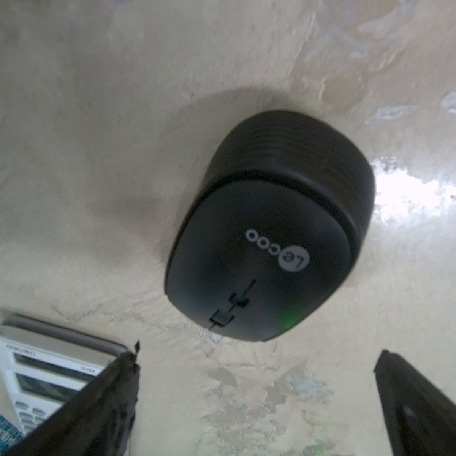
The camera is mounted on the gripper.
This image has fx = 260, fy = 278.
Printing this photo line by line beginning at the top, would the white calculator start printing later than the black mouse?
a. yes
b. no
a
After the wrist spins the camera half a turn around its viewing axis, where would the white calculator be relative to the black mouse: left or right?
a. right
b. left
a
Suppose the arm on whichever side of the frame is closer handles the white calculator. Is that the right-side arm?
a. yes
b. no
b
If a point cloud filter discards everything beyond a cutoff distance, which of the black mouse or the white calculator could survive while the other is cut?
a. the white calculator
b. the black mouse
b
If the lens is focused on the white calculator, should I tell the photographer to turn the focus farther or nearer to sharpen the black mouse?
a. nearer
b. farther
a
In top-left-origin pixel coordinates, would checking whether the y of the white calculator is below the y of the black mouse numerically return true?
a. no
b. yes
a
